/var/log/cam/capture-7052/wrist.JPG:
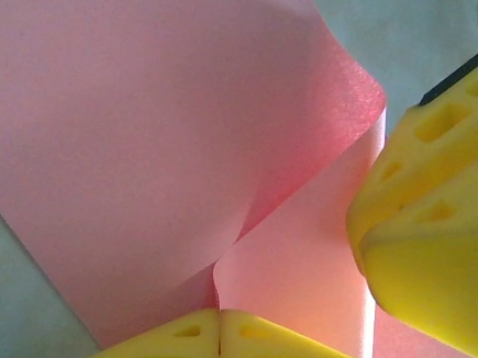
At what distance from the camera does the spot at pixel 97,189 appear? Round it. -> around 3 inches
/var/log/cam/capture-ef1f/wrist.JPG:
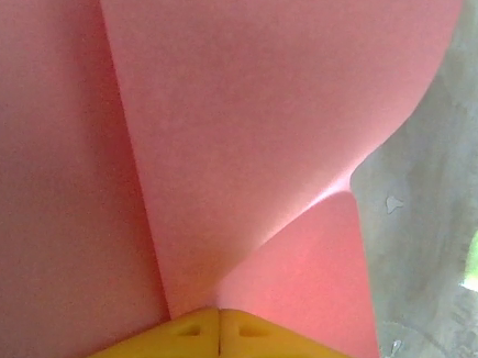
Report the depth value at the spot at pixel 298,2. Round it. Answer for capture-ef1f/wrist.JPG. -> around 3 inches
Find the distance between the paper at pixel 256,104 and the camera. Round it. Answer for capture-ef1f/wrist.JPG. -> around 3 inches
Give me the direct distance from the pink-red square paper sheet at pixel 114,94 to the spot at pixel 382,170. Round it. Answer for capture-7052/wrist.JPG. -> around 2 inches
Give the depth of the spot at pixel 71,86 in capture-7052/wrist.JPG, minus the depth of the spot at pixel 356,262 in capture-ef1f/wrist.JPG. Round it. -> -2 inches
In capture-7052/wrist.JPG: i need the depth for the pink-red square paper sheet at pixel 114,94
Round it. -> around 3 inches
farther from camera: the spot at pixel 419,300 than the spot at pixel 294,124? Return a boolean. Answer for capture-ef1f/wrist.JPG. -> true
